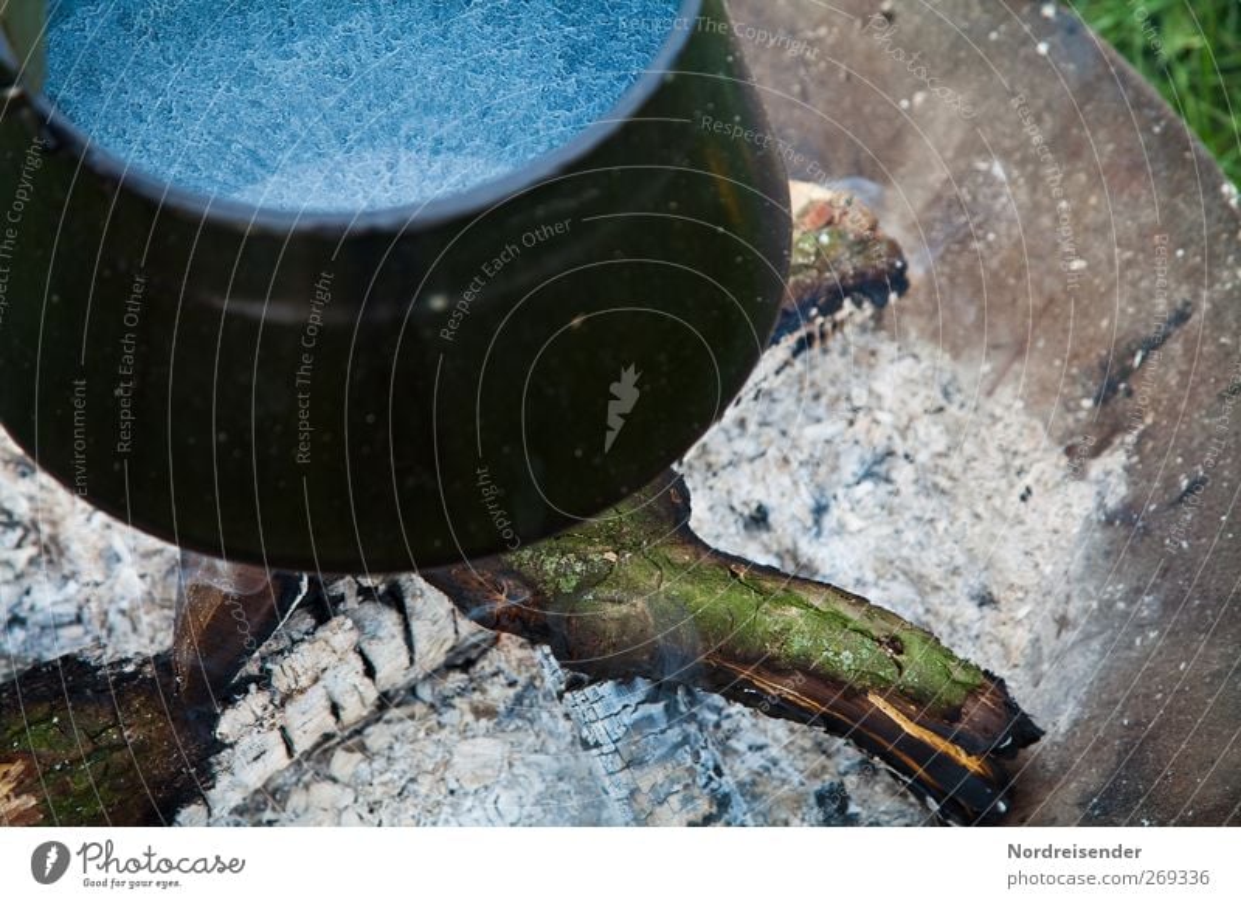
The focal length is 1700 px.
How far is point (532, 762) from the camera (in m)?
0.772
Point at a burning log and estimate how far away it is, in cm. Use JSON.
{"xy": [754, 646], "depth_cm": 76.2}
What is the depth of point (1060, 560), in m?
0.770
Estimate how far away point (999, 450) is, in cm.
76.2
